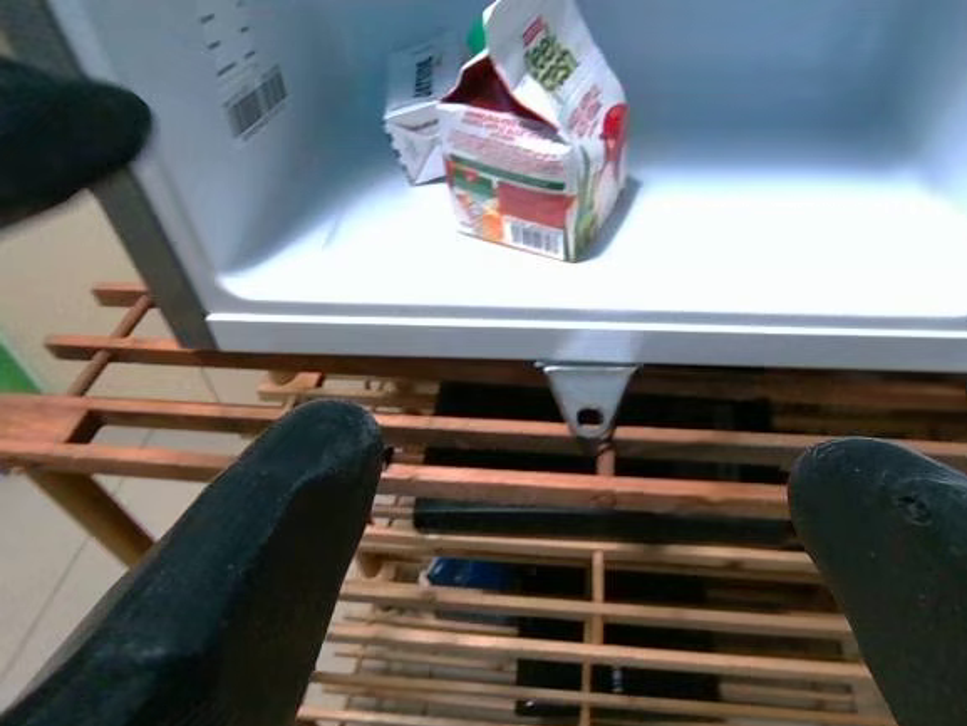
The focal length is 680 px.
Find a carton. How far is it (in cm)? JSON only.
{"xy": [533, 116], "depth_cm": 27.8}
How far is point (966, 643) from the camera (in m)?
0.067
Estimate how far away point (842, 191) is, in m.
0.343
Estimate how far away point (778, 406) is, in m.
0.327
